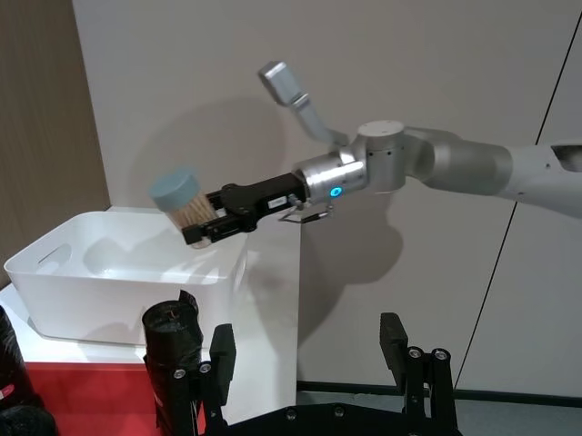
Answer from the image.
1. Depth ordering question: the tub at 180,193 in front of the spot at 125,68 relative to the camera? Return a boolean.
True
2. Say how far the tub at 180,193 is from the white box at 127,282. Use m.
0.151
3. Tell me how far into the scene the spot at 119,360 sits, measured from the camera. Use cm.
46.9
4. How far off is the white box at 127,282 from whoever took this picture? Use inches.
17.1
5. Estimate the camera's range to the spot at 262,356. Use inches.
19.1
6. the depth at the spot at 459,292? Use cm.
98.5
